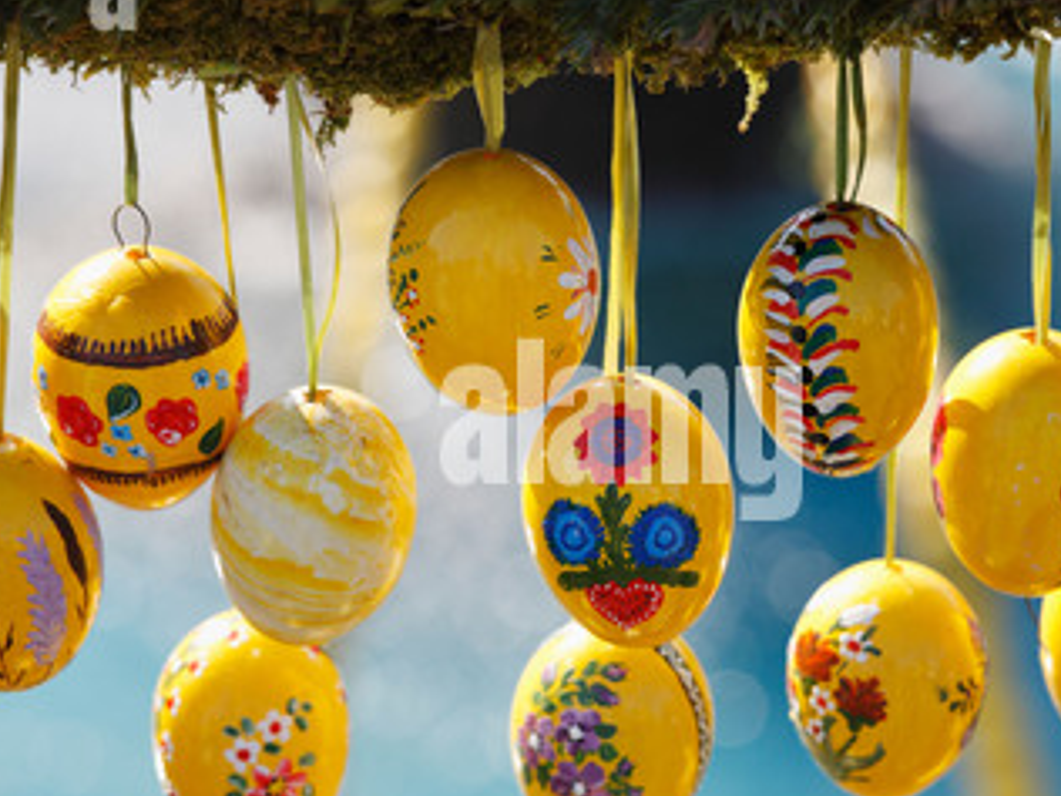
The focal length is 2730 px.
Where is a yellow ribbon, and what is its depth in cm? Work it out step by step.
Pixel: (307, 236)
Edges: (293, 78), (313, 398)
Apparent size = √((313 - 293)² + (398 - 78)²) = 321 px
True size ≈ 7.3 cm
Depth = focal length · true size / apparent size = 2730 · 7.3 / 321 = 62.1 cm
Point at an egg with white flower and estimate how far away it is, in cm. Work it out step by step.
Pixel: (495, 280)
Edges: (481, 149), (508, 411)
Apparent size = √((508 - 481)² + (411 - 149)²) = 263 px
True size ≈ 5.6 cm
Depth = focal length · true size / apparent size = 2730 · 5.6 / 263 = 58.1 cm
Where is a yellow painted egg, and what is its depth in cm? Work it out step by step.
Pixel: (629, 508)
Edges: (612, 377), (646, 643)
Apparent size = √((646 - 612)² + (643 - 377)²) = 268 px
True size ≈ 5.8 cm
Depth = focal length · true size / apparent size = 2730 · 5.8 / 268 = 59.1 cm
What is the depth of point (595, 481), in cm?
58.5
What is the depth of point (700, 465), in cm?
58.8
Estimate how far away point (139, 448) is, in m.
0.600
